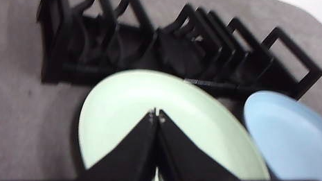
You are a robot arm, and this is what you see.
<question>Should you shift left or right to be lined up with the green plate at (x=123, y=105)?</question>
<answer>left</answer>
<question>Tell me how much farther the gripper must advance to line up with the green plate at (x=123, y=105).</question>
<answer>19.3 cm</answer>
